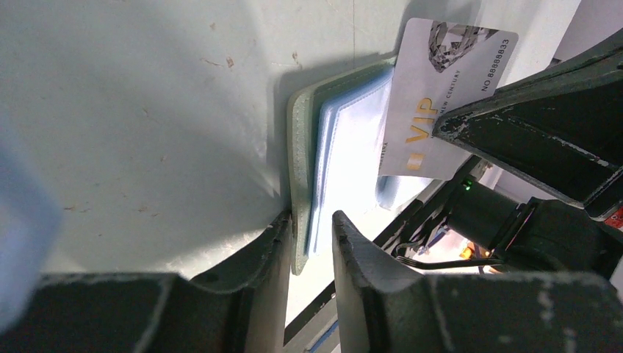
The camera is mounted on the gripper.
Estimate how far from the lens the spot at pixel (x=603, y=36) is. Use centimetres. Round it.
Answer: 43 centimetres
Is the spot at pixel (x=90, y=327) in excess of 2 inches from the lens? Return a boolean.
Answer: false
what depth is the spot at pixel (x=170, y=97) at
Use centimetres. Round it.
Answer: 8 centimetres
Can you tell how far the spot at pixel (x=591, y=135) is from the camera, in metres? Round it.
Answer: 0.15 metres
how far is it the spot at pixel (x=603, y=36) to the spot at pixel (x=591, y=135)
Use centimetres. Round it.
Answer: 43 centimetres
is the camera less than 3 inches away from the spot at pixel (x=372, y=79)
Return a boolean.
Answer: false
